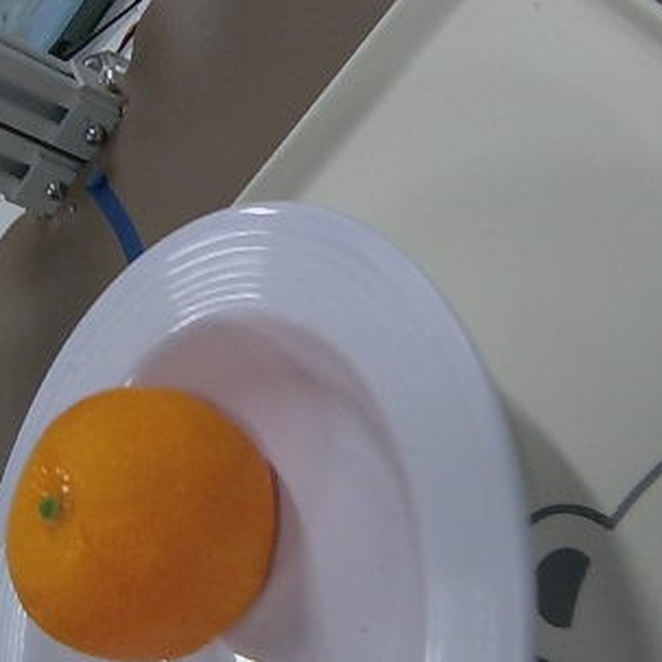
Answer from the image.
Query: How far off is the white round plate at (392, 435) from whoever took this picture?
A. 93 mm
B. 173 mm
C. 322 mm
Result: B
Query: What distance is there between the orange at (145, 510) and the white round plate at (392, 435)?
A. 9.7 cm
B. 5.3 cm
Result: B
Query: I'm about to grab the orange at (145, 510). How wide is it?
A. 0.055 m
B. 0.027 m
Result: A
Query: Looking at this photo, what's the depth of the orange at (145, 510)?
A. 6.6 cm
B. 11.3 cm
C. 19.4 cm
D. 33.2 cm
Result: C
